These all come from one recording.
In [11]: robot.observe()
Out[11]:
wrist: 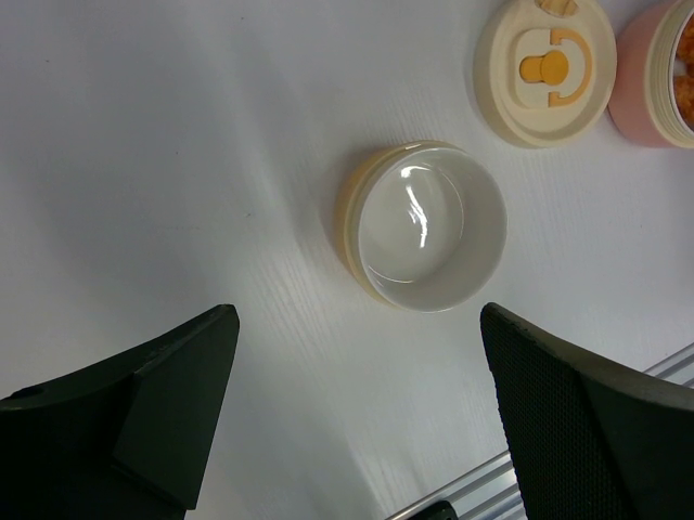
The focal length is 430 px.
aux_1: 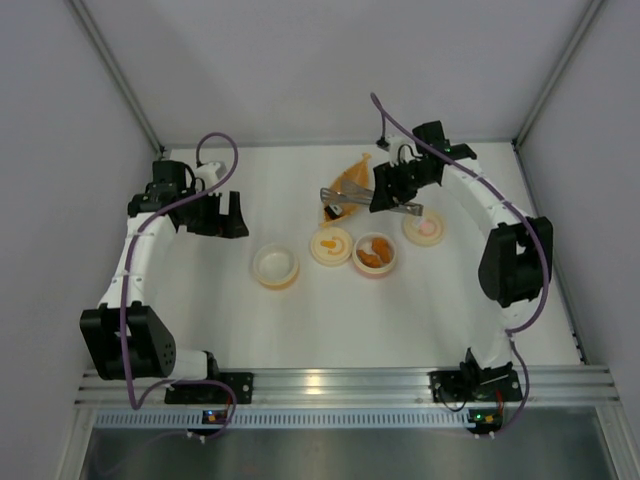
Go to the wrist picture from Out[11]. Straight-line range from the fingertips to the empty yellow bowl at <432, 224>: 7 in.
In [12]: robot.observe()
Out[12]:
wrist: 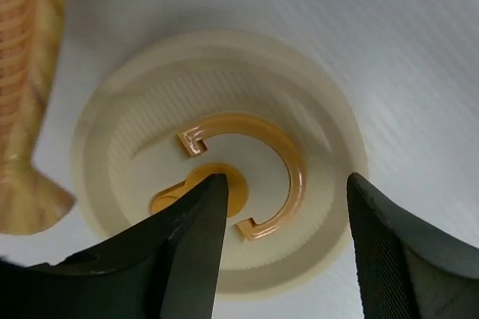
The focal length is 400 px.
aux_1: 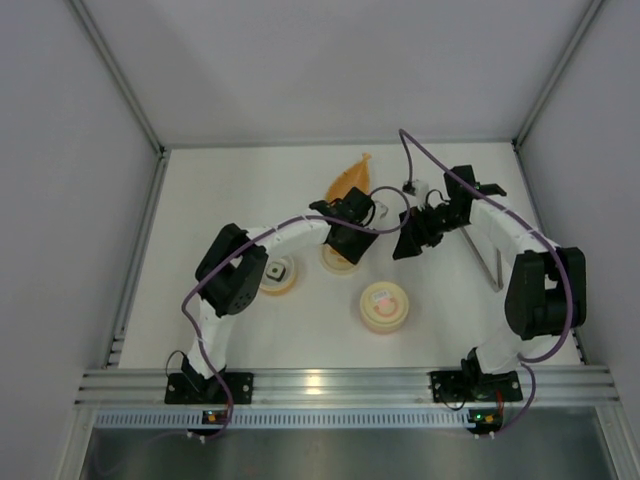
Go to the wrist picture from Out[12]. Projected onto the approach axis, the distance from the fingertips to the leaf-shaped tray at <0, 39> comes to 1 in.
